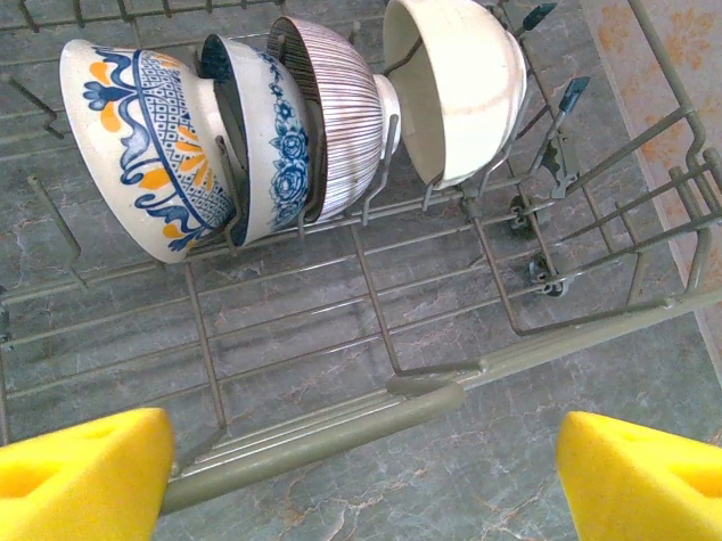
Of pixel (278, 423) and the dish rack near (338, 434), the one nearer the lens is the dish rack near (338, 434).
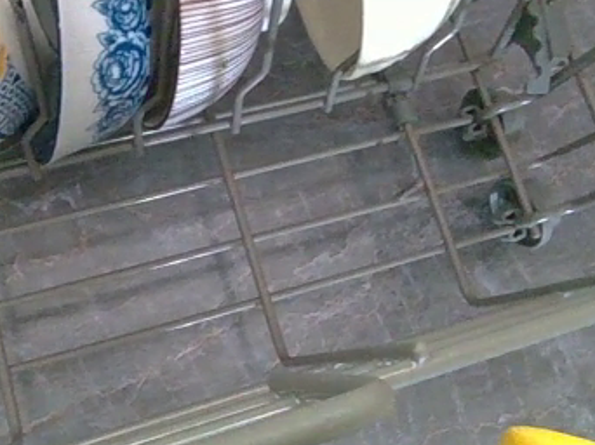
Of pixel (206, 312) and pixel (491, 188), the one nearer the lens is pixel (206, 312).
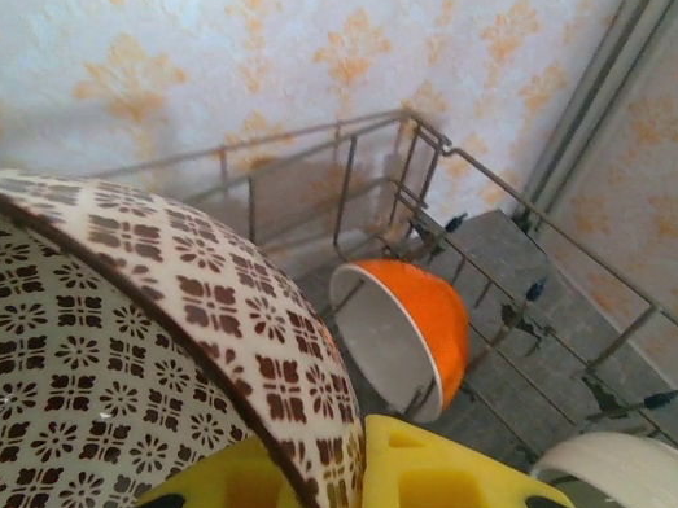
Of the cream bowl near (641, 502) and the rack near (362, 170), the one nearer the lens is the cream bowl.
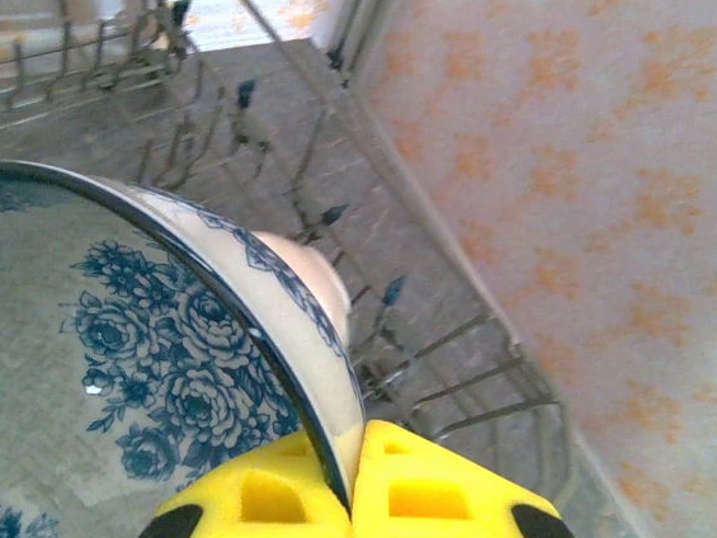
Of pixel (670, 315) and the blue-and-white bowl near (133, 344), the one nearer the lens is the blue-and-white bowl near (133, 344).
